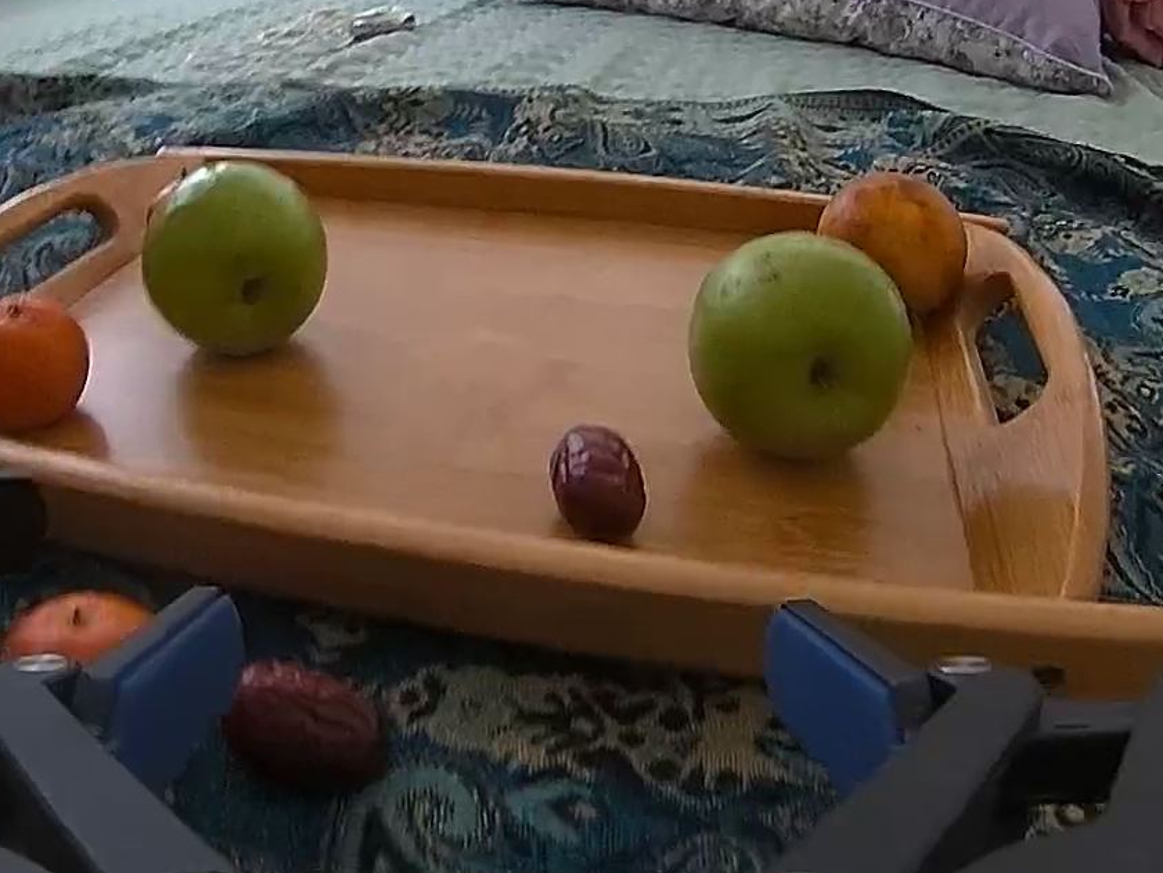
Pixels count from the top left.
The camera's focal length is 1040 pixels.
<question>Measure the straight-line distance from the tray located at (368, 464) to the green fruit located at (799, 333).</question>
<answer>11.2 centimeters</answer>
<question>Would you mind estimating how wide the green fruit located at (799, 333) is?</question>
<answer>5.4 centimeters</answer>
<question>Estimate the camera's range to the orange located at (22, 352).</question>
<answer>25.9 centimeters</answer>
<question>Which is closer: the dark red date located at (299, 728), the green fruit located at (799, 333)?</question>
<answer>The dark red date</answer>
